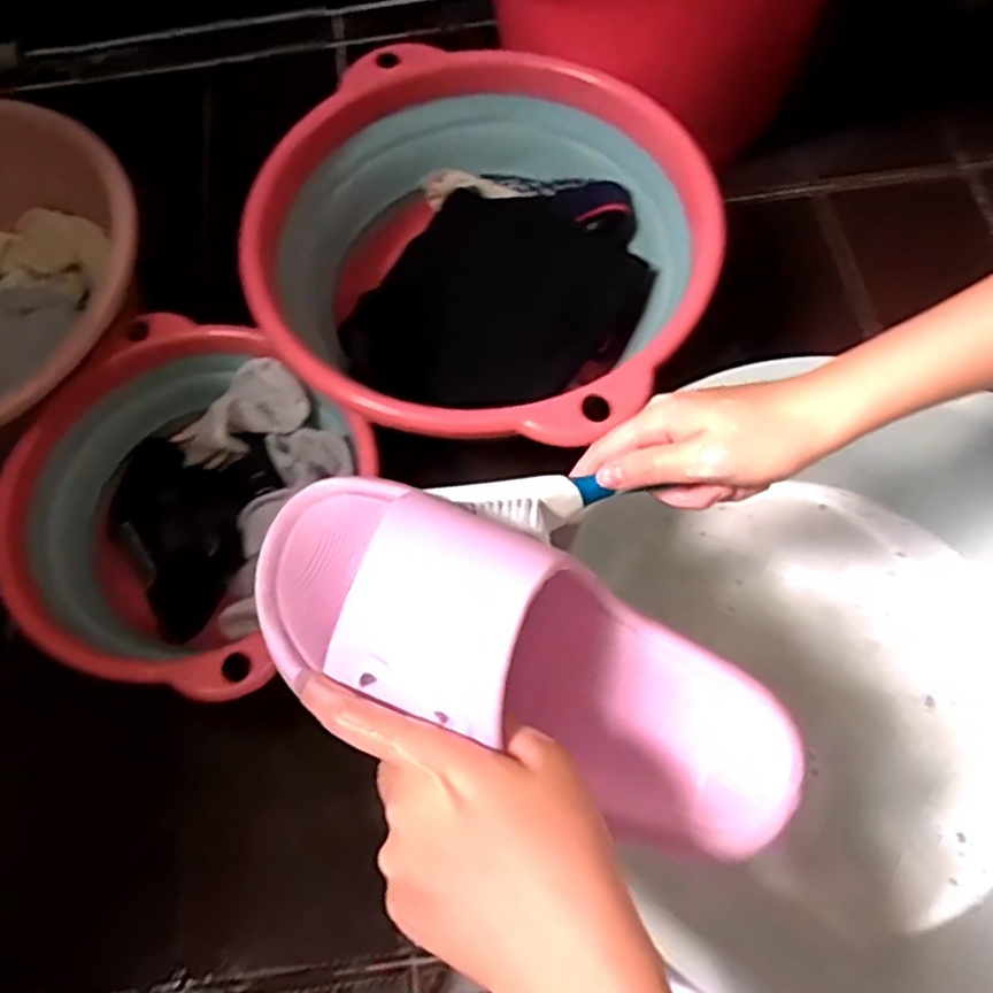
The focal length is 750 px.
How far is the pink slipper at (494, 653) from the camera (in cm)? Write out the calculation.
Opposite edges: (260, 551), (802, 785)
Actual size across the line of sight ≈ 24.8 cm
Size in the image = √((802 − 260)² + (785 − 551)²) = 590 px
Depth = focal length × actual size / size in the image = 750 × 24.8 / 590 = 31.5 cm
